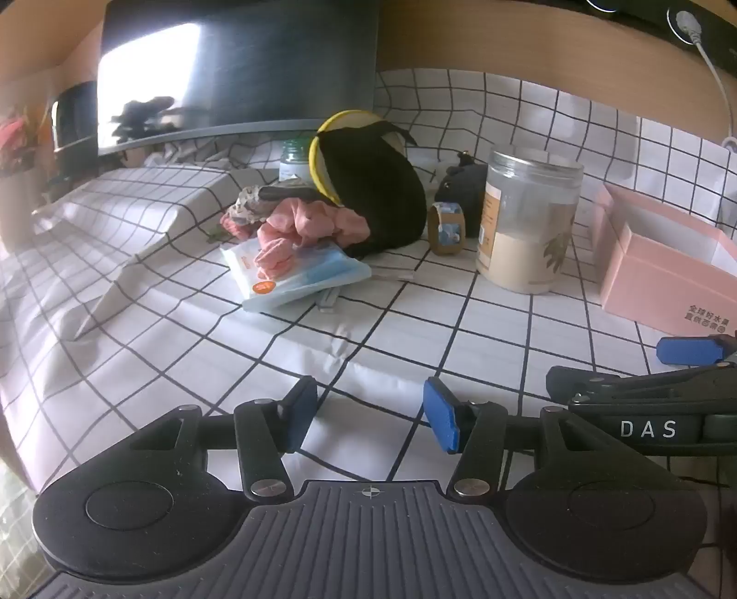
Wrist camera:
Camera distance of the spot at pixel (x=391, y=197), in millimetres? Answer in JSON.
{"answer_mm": 303}
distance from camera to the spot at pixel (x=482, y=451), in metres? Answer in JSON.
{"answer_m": 0.070}
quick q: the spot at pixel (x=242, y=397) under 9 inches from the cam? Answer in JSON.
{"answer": true}
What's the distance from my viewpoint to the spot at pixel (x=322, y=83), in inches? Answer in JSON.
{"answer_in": 14.0}
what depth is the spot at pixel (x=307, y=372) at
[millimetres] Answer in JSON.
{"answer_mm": 180}
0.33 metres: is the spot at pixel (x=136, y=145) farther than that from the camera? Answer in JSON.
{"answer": true}
